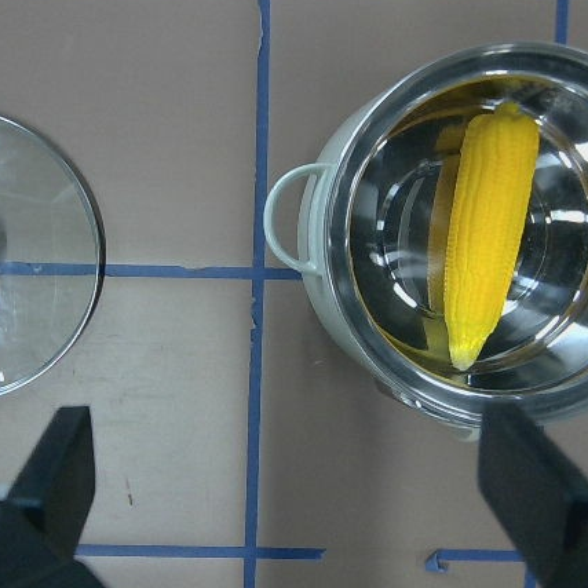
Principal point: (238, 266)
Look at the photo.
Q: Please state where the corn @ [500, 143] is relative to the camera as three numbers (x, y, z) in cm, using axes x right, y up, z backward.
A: 17.7, 8.3, -43.5
